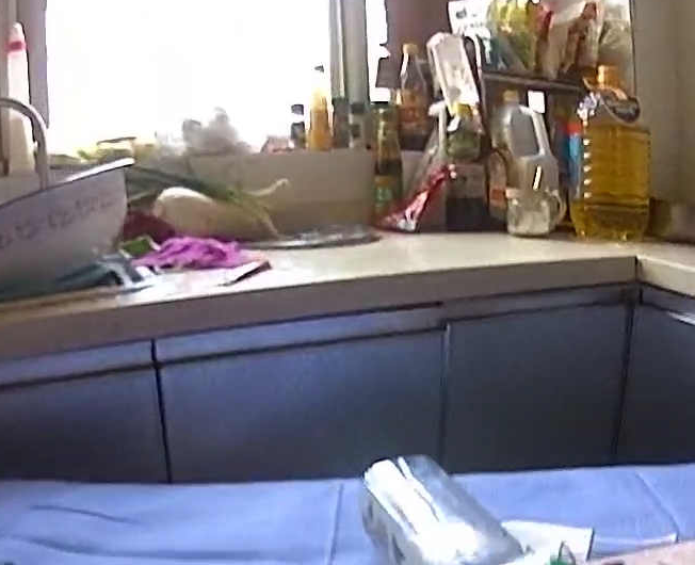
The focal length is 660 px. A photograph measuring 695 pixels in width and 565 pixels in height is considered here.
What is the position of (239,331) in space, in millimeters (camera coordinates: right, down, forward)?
(-126, 55, 757)

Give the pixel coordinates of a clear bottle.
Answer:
(432, 532)

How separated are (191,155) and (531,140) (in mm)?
665

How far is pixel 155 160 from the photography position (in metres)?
1.203

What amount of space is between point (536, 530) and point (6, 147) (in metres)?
1.133

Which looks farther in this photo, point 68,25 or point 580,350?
point 68,25

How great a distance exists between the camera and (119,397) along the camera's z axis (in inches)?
27.62

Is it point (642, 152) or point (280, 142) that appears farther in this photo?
point (280, 142)

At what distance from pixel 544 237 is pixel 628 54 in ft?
1.623

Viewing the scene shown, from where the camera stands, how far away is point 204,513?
0.485 m

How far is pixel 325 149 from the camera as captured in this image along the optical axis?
136.2cm

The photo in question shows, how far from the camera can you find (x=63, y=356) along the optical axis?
67.2cm

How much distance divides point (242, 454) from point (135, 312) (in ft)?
0.732

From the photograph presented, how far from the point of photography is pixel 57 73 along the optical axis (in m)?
1.232

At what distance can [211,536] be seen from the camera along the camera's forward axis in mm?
454

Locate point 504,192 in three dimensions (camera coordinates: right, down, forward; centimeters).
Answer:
(29.9, -17.7, 122.5)

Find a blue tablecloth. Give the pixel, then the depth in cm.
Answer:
(125, 532), 45.6 cm

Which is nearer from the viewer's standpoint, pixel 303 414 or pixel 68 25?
pixel 303 414

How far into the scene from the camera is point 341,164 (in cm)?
134.8
